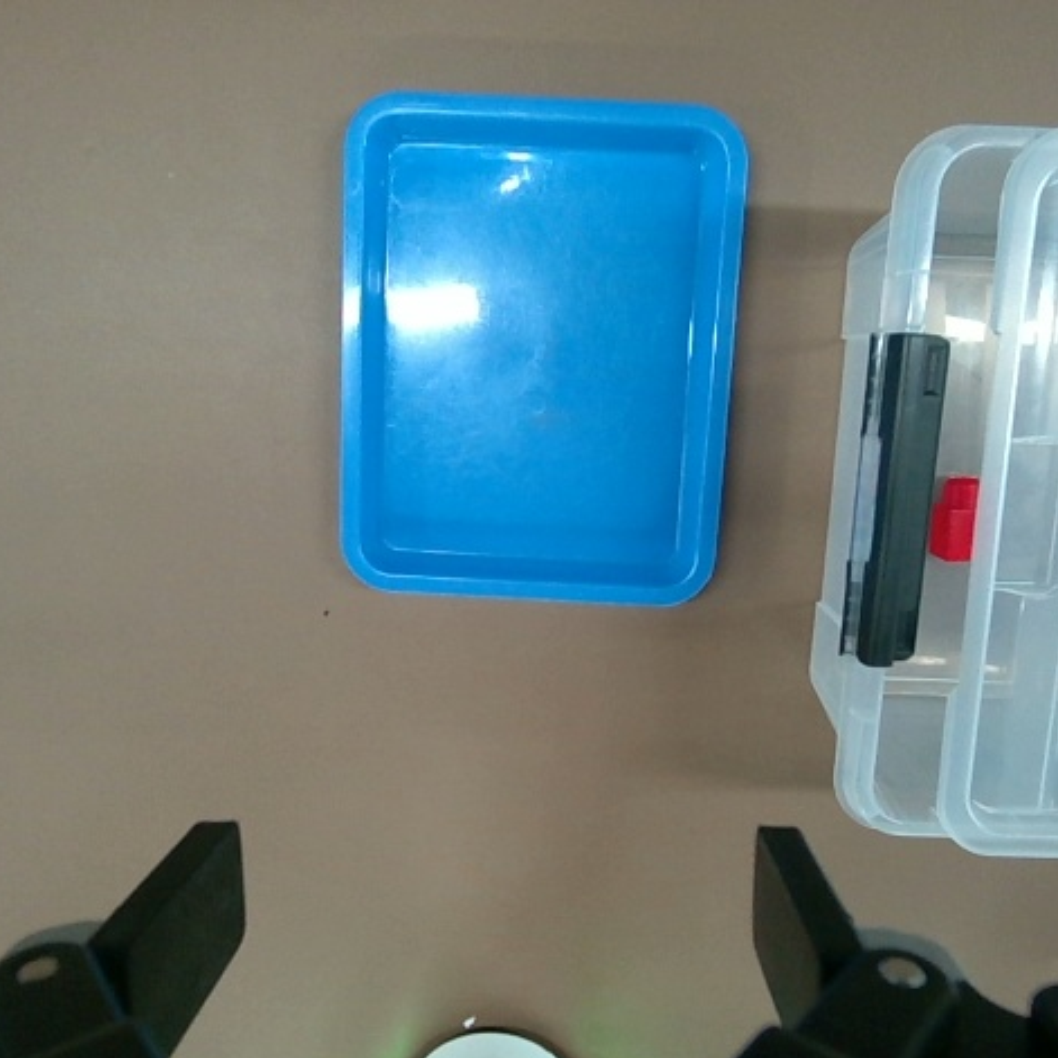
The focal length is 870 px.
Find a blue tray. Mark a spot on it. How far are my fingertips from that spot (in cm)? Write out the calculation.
Where the fingertips would meet: at (498, 877), depth ≈ 16.4 cm
Blue tray: at (365, 340), depth ≈ 59.2 cm
Ahead = object depth - fingertip depth = 59.2 - 16.4 = 42.8 cm
Right of the fingertips ≈ -11.8 cm
Down from the fingertips ≈ -20.4 cm
Distance = sqrt(ahead^2 + right^2 + down^2) = sqrt(42.8^2 + (-11.8)^2 + (-20.4)^2) = 48.9 cm
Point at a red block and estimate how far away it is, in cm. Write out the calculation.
Pixel: (958, 515)
Edge pixels: (949, 562), (958, 478)
Span in the image = sqrt((958 - 949)^2 + (562 - 478)^2) = 84 px
Real span ≈ 6.0 cm
Depth = focal length * real span / span in the image = 870 * 6.0 / 84 = 62.1 cm
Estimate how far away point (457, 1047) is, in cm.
71.1
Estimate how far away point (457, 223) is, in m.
0.595
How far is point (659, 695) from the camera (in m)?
0.661
